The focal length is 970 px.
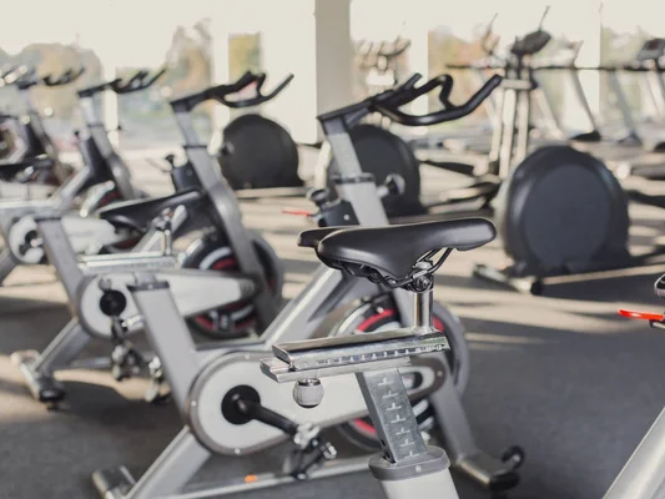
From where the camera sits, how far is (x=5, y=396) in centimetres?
327

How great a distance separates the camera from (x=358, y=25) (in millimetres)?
10856

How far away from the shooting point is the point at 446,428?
2.47 m

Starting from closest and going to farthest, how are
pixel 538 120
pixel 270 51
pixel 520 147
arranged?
pixel 520 147
pixel 270 51
pixel 538 120

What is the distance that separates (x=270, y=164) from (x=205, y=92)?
434 cm

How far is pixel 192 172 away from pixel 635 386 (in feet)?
5.65

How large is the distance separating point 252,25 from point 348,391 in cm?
811

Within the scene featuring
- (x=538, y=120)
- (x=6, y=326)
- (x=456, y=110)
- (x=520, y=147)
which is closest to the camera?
(x=456, y=110)

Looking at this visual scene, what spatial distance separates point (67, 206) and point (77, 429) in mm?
2021

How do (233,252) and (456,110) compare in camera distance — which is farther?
(233,252)

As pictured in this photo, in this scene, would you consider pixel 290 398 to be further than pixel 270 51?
No

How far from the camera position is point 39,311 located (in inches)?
176

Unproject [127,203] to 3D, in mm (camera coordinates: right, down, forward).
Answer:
(-597, -133, 2841)

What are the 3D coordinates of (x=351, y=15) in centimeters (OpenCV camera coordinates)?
(18, -227, 938)

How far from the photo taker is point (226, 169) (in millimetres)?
7652

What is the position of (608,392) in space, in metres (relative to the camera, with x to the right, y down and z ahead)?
(0.89, 0.46, 3.12)

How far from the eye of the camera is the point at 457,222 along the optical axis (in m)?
1.36

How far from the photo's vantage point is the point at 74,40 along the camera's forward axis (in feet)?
31.4

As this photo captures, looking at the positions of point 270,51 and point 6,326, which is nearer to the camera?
point 6,326

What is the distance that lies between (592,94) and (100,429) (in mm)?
9810

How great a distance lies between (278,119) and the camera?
990 cm

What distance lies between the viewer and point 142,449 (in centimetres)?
278

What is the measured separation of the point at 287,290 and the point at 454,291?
826 millimetres
